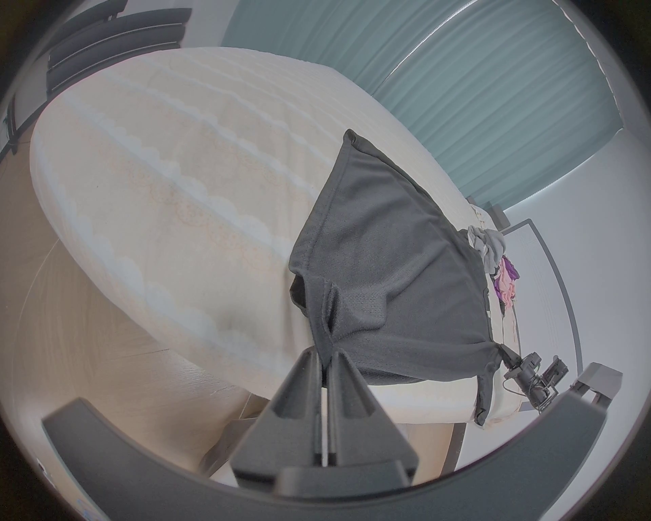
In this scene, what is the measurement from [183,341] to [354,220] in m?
0.18

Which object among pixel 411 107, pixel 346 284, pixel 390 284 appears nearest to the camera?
pixel 346 284

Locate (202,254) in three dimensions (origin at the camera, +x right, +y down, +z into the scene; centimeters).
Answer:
(-7.8, -0.4, 9.9)

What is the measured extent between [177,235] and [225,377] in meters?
0.10

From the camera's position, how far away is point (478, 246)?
0.55 m

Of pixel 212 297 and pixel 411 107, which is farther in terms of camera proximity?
pixel 411 107

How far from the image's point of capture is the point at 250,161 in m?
0.14

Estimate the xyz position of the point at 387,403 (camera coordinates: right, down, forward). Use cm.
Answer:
(6.3, 14.4, 14.1)

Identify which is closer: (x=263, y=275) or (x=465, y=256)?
(x=263, y=275)

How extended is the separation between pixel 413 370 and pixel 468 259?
1.251ft

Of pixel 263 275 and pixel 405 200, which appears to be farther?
pixel 405 200

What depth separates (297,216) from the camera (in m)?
0.15

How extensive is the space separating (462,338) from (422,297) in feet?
0.41

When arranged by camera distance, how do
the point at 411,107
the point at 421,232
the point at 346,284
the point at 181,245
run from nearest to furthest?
the point at 181,245
the point at 346,284
the point at 421,232
the point at 411,107

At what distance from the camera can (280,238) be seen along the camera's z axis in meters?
0.14

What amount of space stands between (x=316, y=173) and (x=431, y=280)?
8.14 inches

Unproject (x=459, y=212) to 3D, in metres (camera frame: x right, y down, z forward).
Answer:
(0.592, -0.209, 0.636)

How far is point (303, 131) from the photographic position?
21.5cm

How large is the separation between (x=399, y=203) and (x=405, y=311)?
6.63 inches

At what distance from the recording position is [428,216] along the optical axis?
30.4 centimetres

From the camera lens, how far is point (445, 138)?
1154mm

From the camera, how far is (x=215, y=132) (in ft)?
0.44

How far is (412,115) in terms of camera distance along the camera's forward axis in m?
1.13
